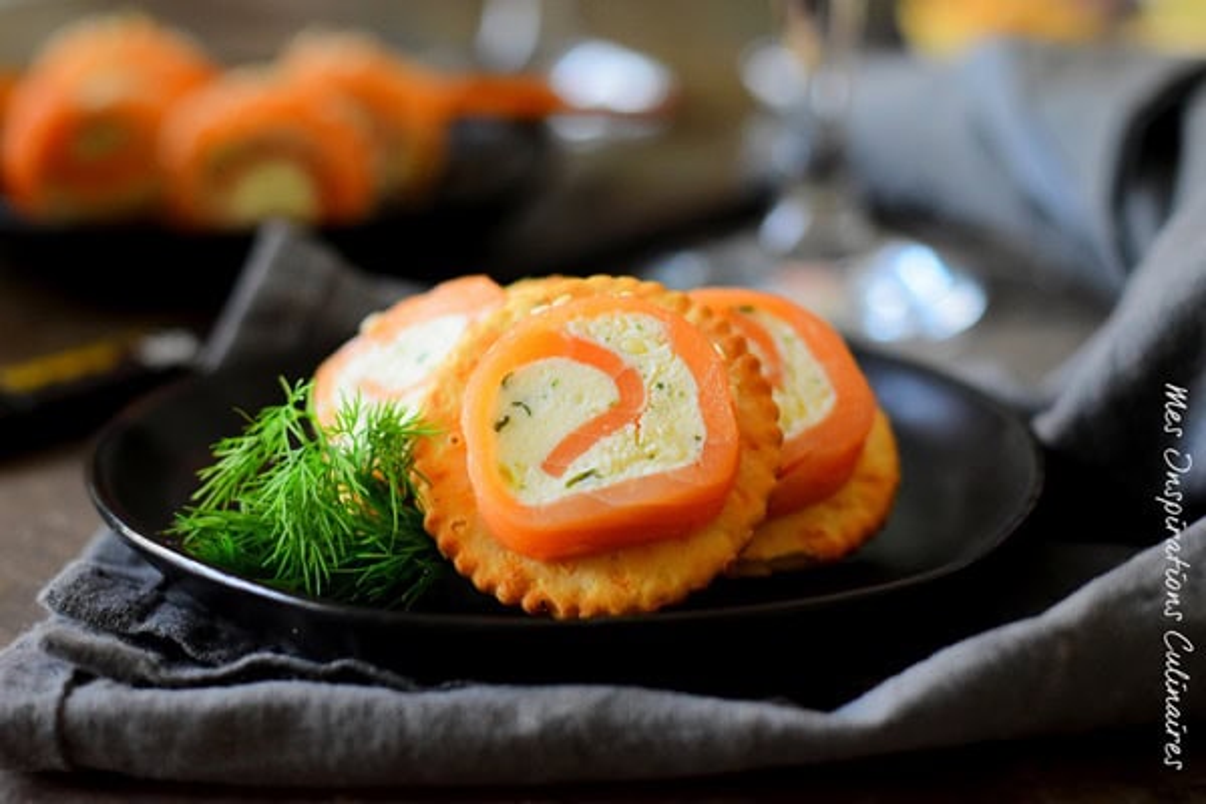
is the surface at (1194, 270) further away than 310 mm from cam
yep

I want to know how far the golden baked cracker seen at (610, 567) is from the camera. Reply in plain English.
Along the camera's viewing axis, the golden baked cracker seen at (610, 567) is 365 mm out.

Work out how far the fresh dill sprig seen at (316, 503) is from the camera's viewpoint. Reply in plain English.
In this image, the depth of the fresh dill sprig seen at (316, 503) is roughly 380 mm.

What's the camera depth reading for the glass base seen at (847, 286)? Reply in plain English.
The photo places the glass base seen at (847, 286) at a depth of 616 mm.

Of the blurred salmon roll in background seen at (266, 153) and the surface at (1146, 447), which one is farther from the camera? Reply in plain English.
Of the surface at (1146, 447) and the blurred salmon roll in background seen at (266, 153), the more remote from the camera is the blurred salmon roll in background seen at (266, 153).

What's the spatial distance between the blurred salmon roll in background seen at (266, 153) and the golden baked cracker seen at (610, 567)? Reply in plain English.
Measured in 3D, the distance from the blurred salmon roll in background seen at (266, 153) to the golden baked cracker seen at (610, 567) is 295 mm.

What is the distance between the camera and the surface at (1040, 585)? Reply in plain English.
The camera's distance to the surface at (1040, 585) comes out to 394 mm.

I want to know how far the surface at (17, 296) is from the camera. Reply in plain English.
Measured from the camera, the surface at (17, 296) is 626 mm away.

